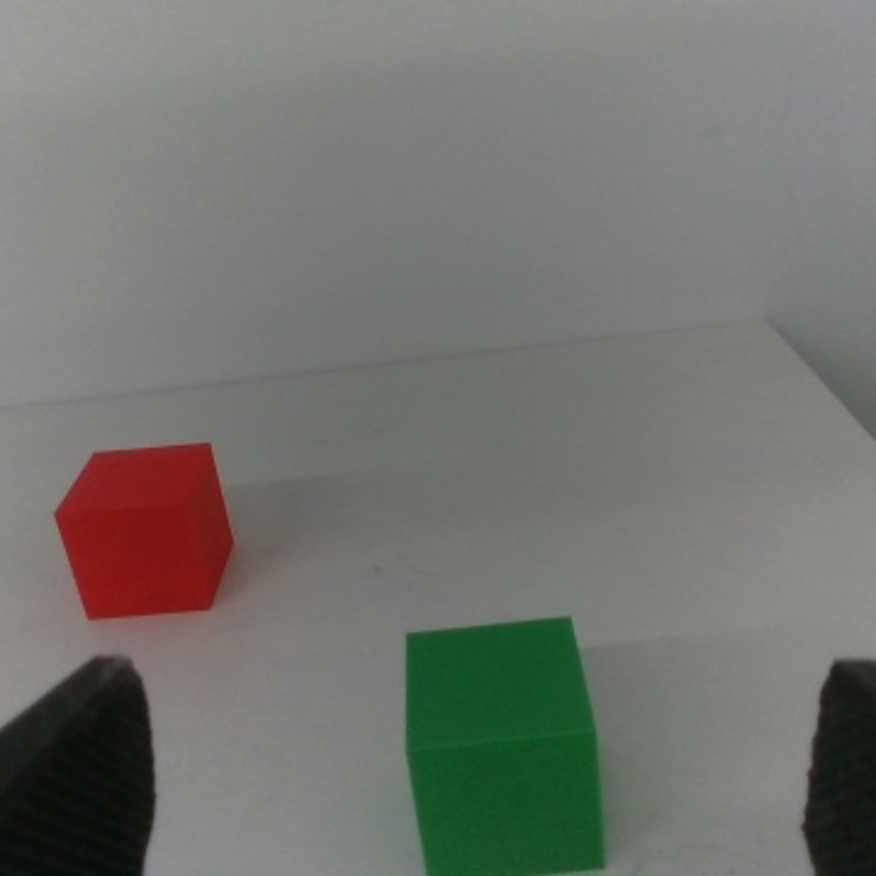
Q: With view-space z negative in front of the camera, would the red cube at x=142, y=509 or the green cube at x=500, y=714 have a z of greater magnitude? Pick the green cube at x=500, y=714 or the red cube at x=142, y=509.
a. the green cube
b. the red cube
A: b
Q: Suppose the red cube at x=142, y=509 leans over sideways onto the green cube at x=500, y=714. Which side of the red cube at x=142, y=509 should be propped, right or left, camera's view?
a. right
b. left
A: a
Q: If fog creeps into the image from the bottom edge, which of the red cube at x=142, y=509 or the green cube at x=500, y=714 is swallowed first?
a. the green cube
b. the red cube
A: a
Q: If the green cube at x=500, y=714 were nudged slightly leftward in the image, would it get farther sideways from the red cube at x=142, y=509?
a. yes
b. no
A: b
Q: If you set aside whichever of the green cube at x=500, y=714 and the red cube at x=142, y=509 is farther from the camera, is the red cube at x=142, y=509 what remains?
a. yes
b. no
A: b
